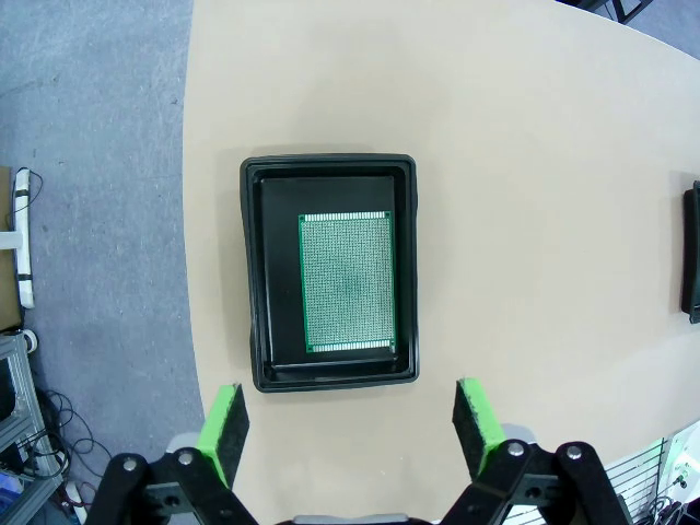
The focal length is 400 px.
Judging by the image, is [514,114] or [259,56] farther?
[514,114]

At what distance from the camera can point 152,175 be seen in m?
1.11

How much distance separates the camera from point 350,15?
0.32 meters

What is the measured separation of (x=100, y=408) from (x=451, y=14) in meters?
1.50

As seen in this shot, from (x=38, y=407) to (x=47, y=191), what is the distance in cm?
76.2

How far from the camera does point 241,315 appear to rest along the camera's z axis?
33.1 cm

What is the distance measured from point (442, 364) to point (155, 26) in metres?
1.37

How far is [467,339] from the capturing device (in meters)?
0.36

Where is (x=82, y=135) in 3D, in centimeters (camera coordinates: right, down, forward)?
(-90.3, -44.7, 105.7)

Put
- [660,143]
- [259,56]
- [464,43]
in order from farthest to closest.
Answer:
[660,143]
[464,43]
[259,56]

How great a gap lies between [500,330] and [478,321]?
0.091ft

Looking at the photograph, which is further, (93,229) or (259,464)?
(93,229)

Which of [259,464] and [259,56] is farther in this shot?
[259,464]

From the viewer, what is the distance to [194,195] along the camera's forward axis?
31.8 cm

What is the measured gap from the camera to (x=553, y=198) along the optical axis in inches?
14.25

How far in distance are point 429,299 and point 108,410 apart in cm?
132.4

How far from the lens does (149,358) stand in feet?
3.81

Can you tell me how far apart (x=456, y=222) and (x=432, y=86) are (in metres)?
0.13

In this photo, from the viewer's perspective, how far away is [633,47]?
1.193 ft

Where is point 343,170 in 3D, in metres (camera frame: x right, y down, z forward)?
(-0.006, -0.080, 0.314)

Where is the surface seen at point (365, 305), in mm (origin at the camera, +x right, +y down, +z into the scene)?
(13, 33, 342)

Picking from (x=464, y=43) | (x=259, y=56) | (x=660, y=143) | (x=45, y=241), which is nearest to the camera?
(x=259, y=56)

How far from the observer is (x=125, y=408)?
1.17m
